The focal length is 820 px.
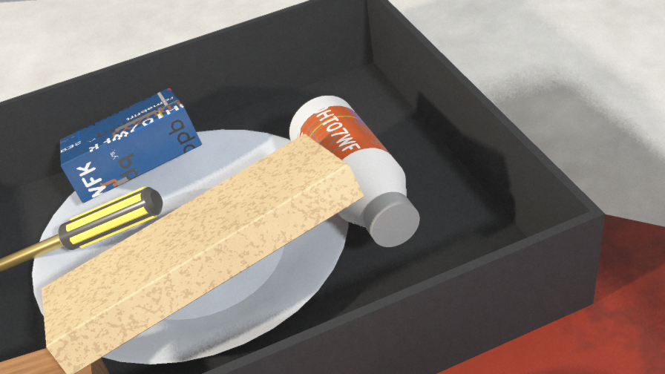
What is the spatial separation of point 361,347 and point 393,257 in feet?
0.377

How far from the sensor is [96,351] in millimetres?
414

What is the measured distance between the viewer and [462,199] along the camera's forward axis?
0.552 meters

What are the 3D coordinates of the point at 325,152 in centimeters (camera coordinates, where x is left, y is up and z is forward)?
(0.4, 1.9, 46.0)

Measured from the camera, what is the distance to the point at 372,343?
1.369 feet

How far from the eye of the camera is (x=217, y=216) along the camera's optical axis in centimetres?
44.8

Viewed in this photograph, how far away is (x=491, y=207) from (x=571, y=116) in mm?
115

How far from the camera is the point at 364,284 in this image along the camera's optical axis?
50.9 centimetres

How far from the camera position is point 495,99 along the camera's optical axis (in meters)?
0.633

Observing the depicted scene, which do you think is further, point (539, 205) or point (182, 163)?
point (182, 163)

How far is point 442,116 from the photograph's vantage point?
1.912 ft

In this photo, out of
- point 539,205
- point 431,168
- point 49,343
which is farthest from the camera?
point 431,168

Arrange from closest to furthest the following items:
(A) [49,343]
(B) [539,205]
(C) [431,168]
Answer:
(A) [49,343] < (B) [539,205] < (C) [431,168]

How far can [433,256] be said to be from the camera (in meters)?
0.519

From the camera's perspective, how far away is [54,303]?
1.450 feet

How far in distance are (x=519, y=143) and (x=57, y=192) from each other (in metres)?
0.345

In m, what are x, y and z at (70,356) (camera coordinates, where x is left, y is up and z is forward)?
(0.132, -0.085, 0.410)

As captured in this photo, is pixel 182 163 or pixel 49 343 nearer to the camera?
pixel 49 343

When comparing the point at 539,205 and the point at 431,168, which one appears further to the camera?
the point at 431,168

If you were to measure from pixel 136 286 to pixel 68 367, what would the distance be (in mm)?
53

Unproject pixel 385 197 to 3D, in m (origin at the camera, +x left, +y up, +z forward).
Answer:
(-0.030, -0.006, 0.466)

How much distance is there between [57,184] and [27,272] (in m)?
0.089

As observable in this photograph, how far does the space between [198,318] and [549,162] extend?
22.9cm
